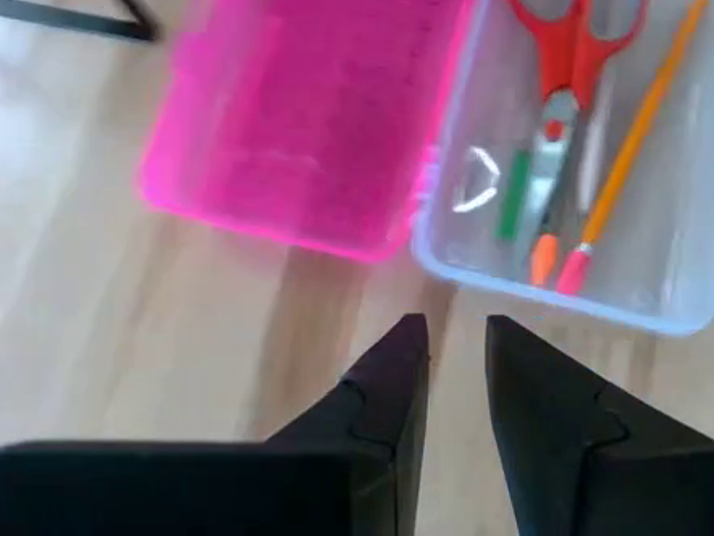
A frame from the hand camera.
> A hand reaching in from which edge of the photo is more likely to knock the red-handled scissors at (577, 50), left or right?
right
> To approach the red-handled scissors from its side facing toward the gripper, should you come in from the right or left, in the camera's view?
left
